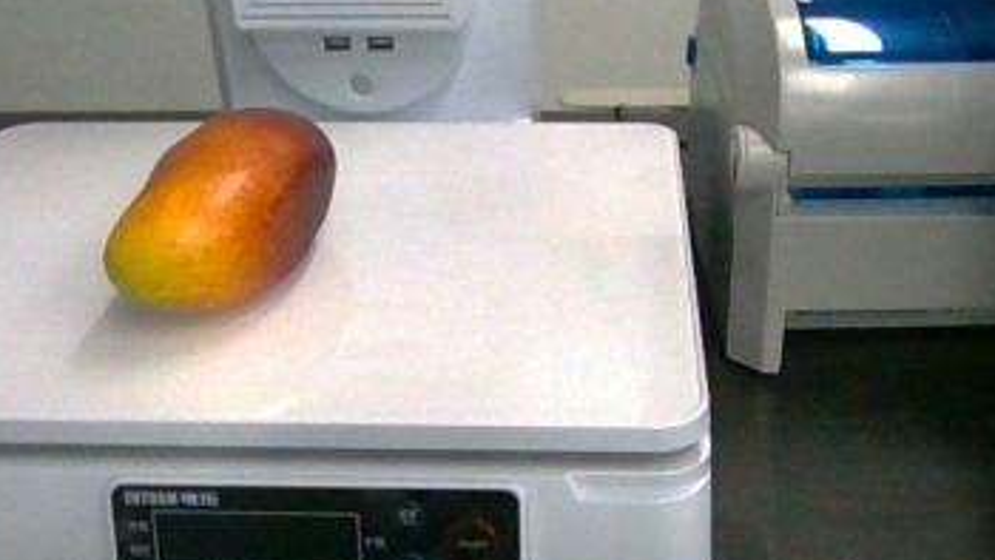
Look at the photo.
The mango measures 6.1 cm across.
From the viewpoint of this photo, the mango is 39.6 cm away.
